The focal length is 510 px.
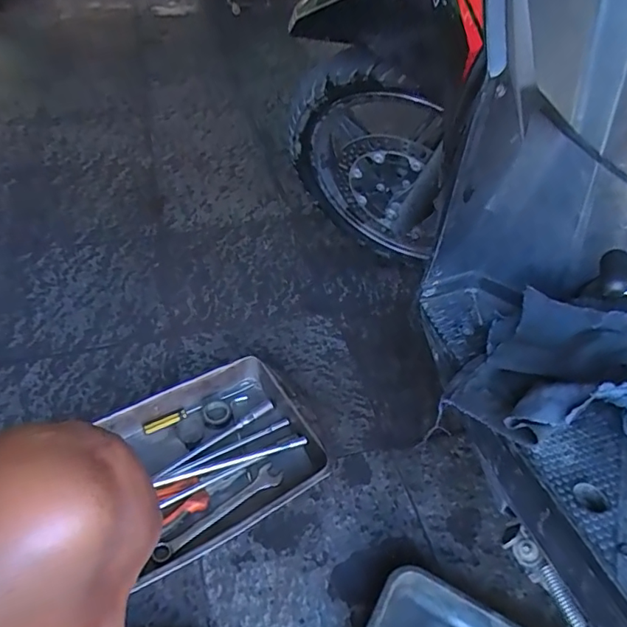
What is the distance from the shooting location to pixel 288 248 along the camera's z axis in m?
1.111

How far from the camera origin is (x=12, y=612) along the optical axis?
0.251 meters

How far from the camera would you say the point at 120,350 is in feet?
2.898

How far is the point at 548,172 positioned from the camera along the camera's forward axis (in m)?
0.524

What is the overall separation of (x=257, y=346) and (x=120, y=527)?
0.631 m

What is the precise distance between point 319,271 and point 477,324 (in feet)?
1.670

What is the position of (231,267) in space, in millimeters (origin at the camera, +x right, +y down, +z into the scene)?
(-169, -95, 1051)

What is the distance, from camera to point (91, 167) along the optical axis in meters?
1.286

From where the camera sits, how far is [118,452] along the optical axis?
303mm

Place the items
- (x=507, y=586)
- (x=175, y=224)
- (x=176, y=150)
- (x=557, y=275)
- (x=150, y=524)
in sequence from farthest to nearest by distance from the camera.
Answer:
(x=176, y=150) > (x=175, y=224) > (x=507, y=586) > (x=557, y=275) > (x=150, y=524)

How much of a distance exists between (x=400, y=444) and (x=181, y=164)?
0.916m

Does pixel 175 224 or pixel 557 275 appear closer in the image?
pixel 557 275

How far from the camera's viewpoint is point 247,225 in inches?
45.33

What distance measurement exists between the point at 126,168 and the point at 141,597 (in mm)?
988

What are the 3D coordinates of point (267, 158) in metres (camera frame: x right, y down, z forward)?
(-0.122, -0.412, 1.359)

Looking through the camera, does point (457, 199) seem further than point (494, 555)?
No

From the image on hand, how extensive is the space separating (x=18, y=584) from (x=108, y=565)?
43 millimetres

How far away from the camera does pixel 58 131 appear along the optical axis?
4.626 ft

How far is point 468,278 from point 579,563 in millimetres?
337

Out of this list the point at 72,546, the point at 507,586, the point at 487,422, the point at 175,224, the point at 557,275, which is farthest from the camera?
the point at 175,224

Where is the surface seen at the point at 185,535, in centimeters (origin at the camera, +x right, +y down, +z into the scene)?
(-16.9, 29.2, 67.4)

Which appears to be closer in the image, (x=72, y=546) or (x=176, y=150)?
(x=72, y=546)

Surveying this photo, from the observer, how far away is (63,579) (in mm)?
260
